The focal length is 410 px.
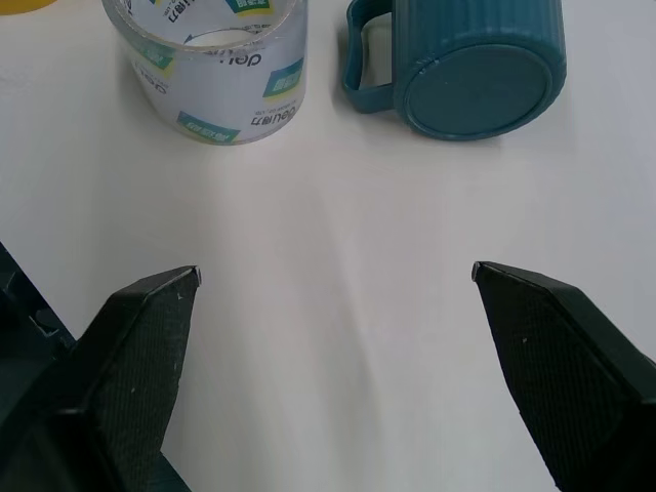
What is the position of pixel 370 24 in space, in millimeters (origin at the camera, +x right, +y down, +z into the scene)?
(27, -123, 223)

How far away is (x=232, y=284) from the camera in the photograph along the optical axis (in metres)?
0.180

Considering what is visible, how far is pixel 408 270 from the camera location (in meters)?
0.186

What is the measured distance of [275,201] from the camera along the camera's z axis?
0.193 m

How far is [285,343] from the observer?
0.174 metres

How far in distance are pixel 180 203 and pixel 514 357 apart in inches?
6.13

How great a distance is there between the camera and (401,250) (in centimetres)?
18.9

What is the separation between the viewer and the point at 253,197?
0.633 feet

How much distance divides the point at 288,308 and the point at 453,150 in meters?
0.116

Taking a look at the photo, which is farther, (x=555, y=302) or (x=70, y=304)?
(x=70, y=304)

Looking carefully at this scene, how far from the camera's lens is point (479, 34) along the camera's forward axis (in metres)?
0.151

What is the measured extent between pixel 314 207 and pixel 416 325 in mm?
72

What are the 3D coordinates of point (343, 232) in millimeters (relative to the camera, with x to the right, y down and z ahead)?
(10, -7, 191)

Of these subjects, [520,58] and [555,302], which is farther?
[520,58]

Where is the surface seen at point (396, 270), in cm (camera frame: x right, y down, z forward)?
(3.4, 1.1, 18.6)

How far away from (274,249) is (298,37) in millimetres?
90

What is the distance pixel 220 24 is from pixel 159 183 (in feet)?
0.301

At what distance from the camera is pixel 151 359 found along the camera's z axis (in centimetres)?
7.1

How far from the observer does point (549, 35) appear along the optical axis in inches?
6.06

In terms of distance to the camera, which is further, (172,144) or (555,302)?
(172,144)

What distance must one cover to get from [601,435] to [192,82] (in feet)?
0.536
